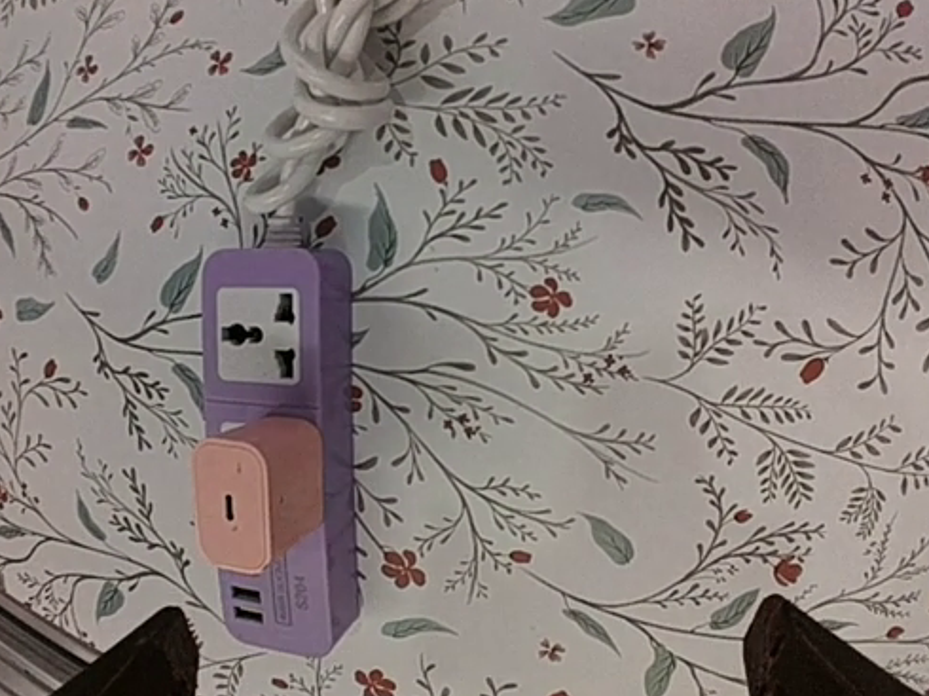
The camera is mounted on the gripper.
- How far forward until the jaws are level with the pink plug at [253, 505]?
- 7.7cm
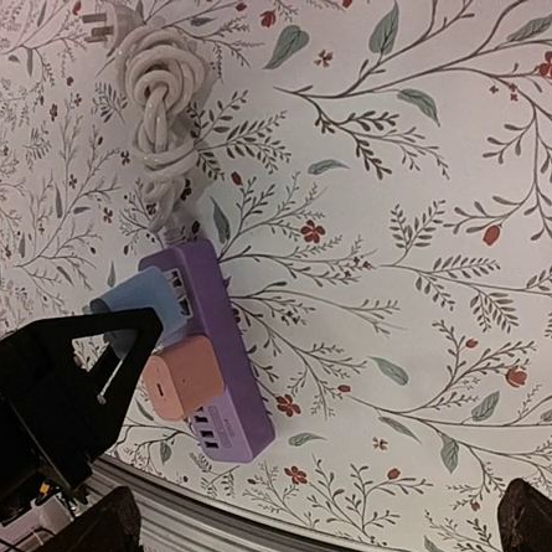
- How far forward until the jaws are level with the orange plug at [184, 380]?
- 13.4cm
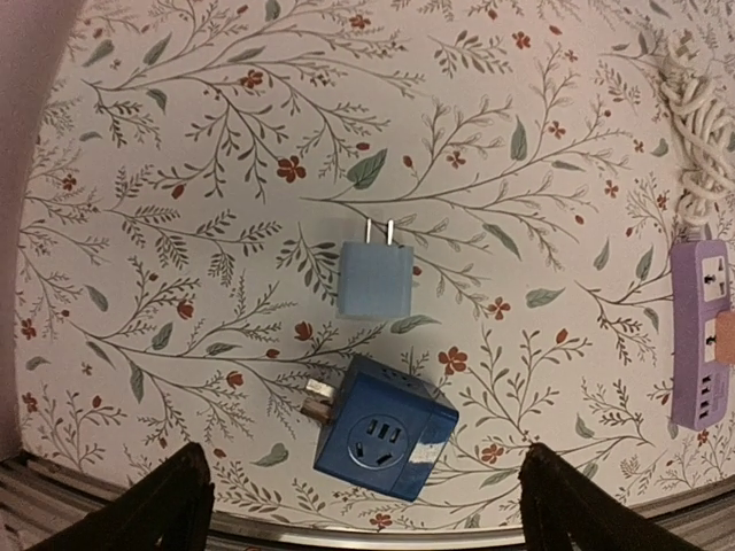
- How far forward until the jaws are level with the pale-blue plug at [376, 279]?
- 13.6cm
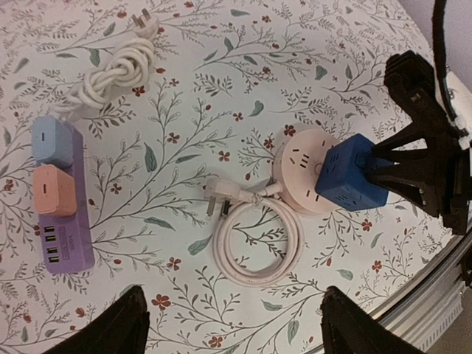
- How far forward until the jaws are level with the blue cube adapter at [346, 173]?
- 13.9cm
